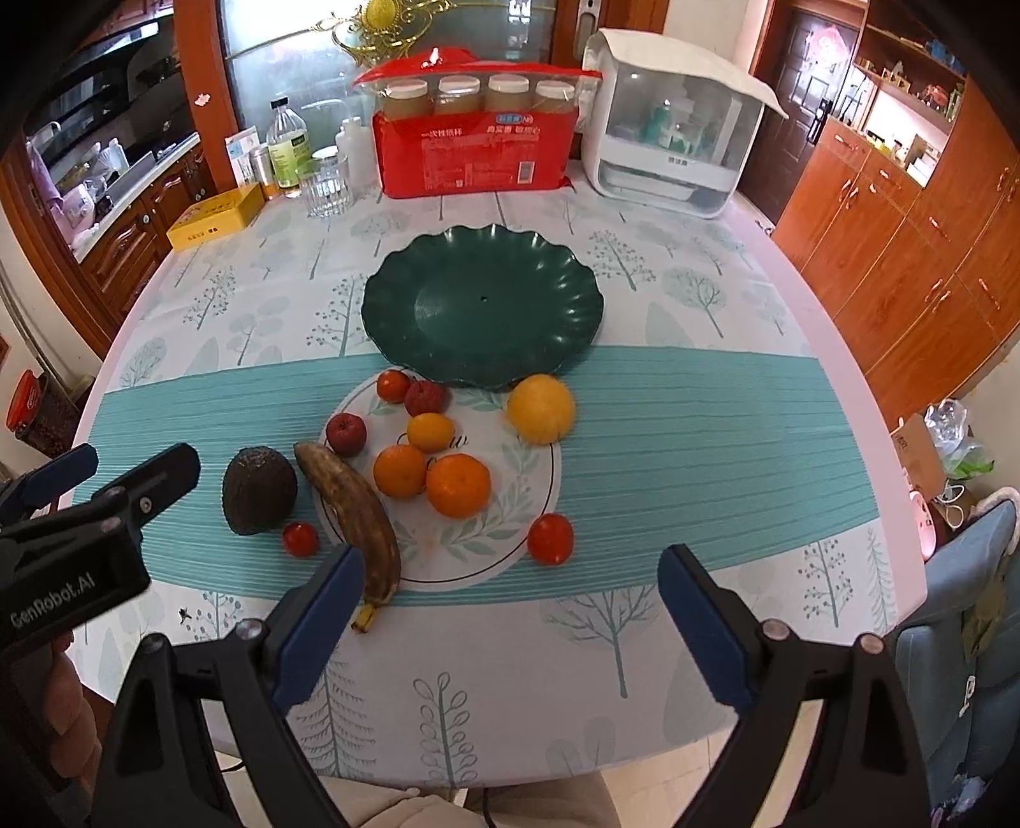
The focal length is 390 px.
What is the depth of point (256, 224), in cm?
47.8
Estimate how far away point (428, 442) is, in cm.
29.1
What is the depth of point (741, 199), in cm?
214.6
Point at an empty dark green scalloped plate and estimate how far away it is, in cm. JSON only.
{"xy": [482, 309], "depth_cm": 38.0}
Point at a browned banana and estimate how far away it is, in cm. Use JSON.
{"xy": [354, 510], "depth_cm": 25.0}
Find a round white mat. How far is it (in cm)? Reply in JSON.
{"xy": [491, 510], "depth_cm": 29.2}
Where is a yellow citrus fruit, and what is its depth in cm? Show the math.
Position in the image: (540, 408)
Edge pixels: (521, 381), (562, 438)
Apparent size = √((562 − 521)² + (438 − 381)²) = 70 px
Actual size ≈ 5.3 cm
Distance from the camera = focal length × actual size ÷ apparent size = 390 × 5.3 ÷ 70 = 29.5 cm
